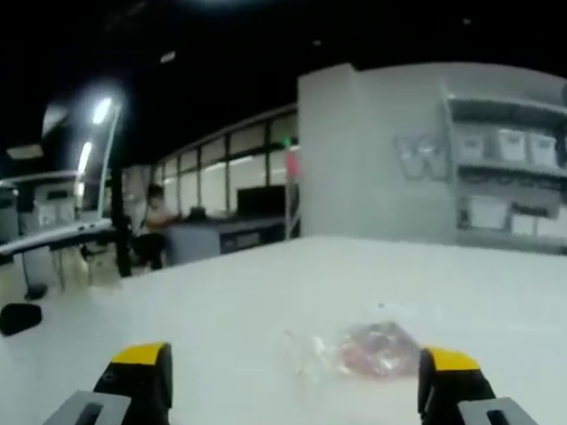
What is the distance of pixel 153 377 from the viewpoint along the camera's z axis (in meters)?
0.063

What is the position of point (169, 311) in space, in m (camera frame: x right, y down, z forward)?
(-0.168, 0.139, 0.293)

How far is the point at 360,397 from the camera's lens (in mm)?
130

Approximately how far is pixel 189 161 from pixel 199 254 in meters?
3.290

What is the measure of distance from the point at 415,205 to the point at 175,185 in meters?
4.842

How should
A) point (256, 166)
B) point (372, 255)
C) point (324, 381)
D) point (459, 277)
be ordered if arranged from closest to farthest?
1. point (324, 381)
2. point (459, 277)
3. point (372, 255)
4. point (256, 166)

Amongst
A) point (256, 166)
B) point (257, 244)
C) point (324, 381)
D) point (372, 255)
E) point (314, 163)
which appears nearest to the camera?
point (324, 381)

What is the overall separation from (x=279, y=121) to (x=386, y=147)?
1872 millimetres

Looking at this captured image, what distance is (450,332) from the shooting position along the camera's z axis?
0.196 metres

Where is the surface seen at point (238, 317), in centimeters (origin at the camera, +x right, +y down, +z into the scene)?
(-6.0, 13.8, 28.8)

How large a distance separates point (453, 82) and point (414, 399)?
292.2 centimetres

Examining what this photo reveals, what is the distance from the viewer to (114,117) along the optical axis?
36.2cm

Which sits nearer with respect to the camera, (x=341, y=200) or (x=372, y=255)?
(x=372, y=255)

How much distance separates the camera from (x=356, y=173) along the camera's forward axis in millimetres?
2455

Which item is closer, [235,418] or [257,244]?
[235,418]

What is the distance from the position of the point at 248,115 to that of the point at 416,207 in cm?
301.3

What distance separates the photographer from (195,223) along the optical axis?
228.4 centimetres

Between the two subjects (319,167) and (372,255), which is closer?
(372,255)

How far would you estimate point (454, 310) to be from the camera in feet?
0.808

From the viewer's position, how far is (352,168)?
2.466 metres

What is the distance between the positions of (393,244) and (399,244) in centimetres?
2.8

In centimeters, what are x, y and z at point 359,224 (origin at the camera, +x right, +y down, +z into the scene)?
(81.5, 11.6, 244.4)

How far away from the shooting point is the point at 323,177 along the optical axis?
2617mm
